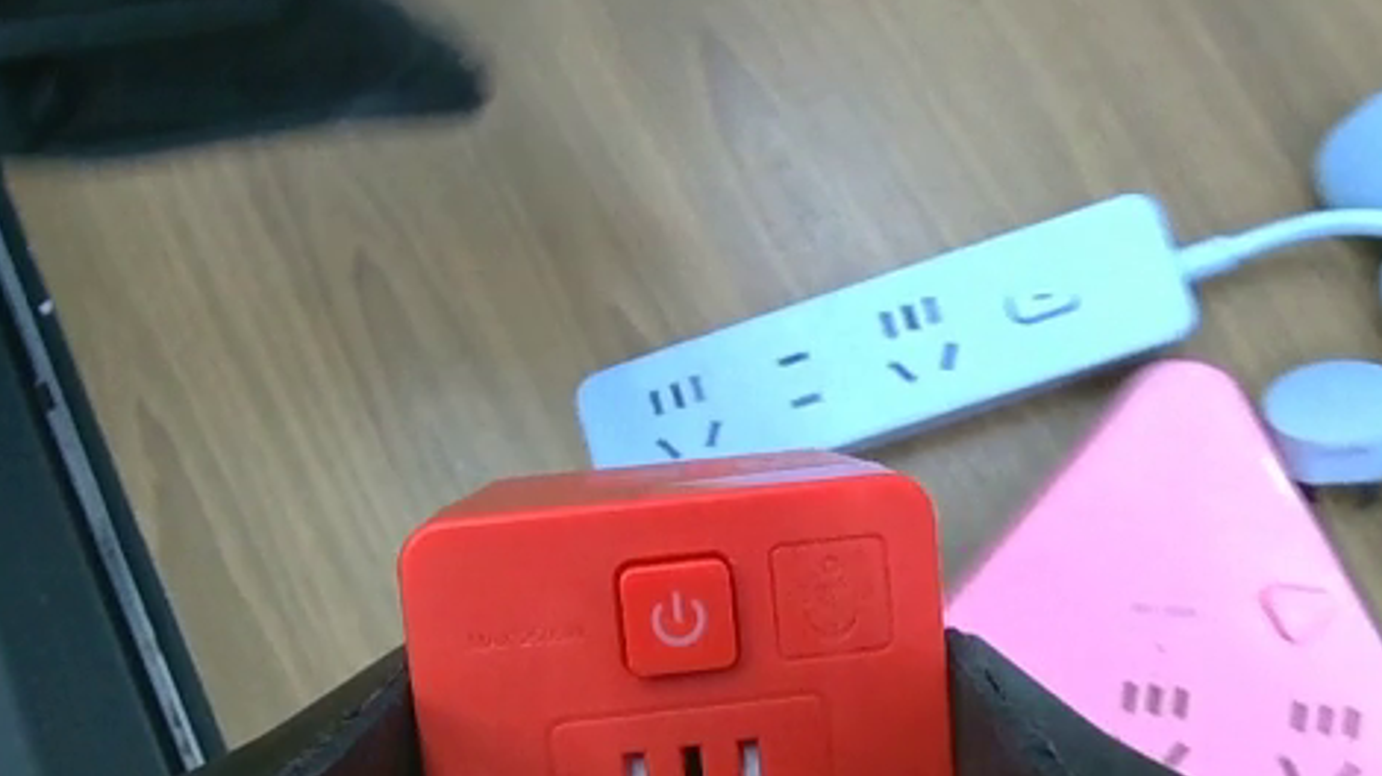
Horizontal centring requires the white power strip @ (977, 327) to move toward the left.
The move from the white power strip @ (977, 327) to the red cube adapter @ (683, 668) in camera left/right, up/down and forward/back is 73 mm left, 69 mm down and 199 mm back.
